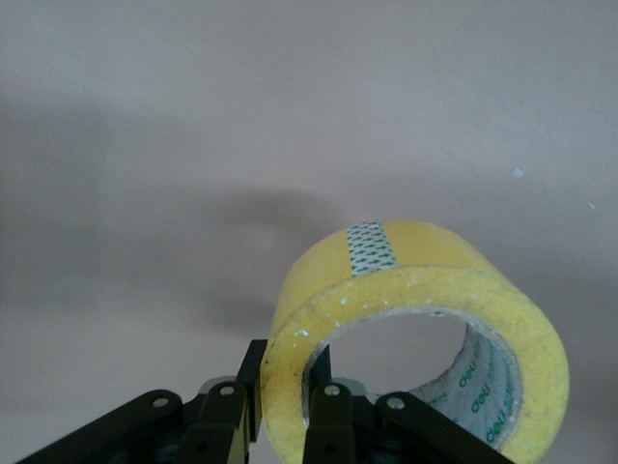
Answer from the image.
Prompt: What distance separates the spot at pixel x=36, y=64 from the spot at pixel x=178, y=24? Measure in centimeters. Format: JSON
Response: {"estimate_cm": 9.3}

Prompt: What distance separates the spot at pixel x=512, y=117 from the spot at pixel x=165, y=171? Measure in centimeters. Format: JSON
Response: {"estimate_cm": 24.9}

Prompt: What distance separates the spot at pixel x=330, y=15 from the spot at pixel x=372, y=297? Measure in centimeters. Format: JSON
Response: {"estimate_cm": 19.9}

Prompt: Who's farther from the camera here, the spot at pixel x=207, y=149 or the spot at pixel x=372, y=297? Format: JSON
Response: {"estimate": "spot at pixel x=207, y=149"}

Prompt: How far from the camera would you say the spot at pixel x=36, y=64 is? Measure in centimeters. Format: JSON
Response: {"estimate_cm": 23.3}

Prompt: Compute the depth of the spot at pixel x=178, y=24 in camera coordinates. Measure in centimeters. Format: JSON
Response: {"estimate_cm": 23.3}

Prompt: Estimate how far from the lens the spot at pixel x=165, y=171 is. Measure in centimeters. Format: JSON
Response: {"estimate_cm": 25.8}

